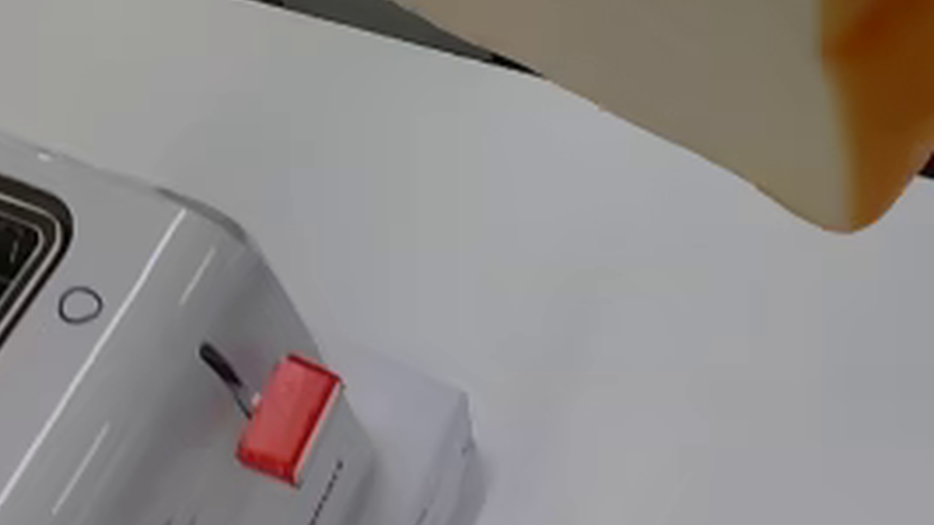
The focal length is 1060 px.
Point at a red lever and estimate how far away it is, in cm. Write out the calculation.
Location: (285, 418)
Opposite edges: (262, 471), (314, 363)
Size in pixels = √((314 - 262)² + (471 - 363)²) = 120 px
Physical size ≈ 3.6 cm
Distance = focal length · physical size / size in pixels = 1060 · 3.6 / 120 = 31.8 cm
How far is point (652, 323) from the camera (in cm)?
52.5
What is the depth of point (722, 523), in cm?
46.9
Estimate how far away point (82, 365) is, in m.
0.292
